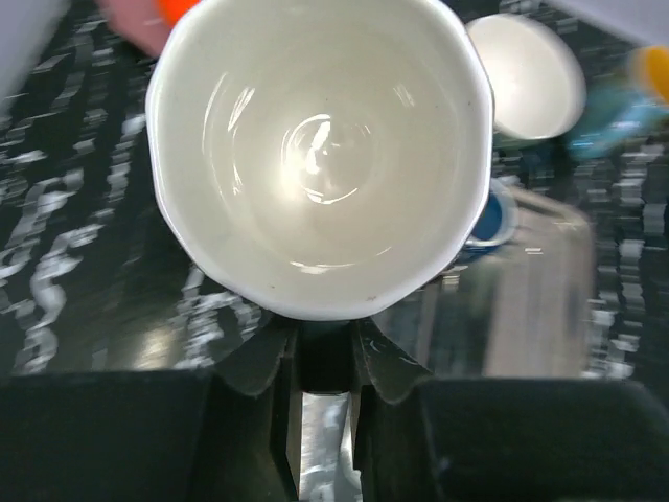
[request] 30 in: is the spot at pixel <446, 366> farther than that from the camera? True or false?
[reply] False.
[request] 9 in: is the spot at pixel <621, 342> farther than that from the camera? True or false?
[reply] True.
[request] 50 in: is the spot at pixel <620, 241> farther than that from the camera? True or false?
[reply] False.
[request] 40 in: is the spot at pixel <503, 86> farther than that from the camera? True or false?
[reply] False.
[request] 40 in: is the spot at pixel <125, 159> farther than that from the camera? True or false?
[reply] False.
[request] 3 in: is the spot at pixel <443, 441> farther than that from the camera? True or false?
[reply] False.
